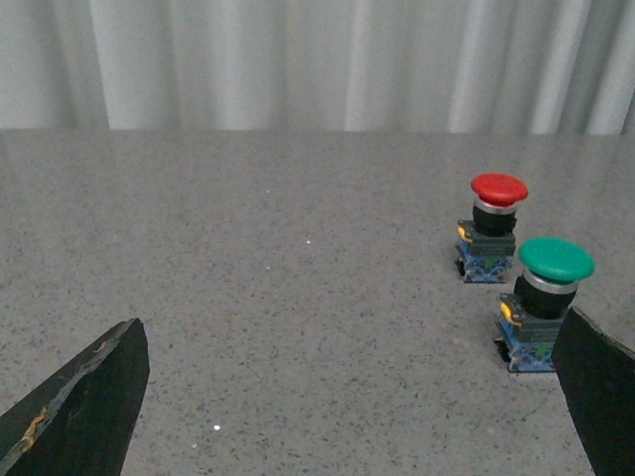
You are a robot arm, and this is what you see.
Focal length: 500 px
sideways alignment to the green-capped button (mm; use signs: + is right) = 130
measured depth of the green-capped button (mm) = 265
